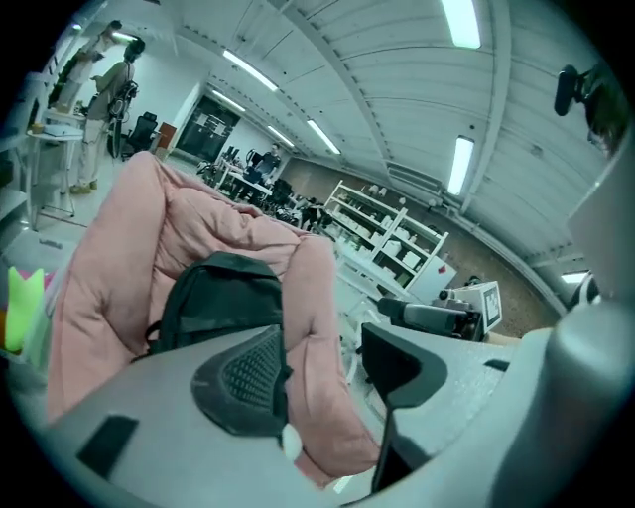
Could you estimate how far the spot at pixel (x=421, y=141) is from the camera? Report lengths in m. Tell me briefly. Along the camera's viewing axis, the spot at pixel (x=421, y=141) is 1.93 m out.
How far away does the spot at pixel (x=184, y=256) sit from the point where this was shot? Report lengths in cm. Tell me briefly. Along the camera's viewing axis, the spot at pixel (x=184, y=256) is 27 cm out.
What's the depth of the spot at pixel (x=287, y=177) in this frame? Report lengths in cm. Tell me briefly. The distance from the camera to the spot at pixel (x=287, y=177) is 545 cm.
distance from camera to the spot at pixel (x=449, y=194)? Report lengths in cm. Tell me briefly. Measured from the camera, the spot at pixel (x=449, y=194) is 248 cm away.
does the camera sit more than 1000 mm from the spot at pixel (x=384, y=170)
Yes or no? yes
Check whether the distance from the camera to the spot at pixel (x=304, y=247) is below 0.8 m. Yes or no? yes
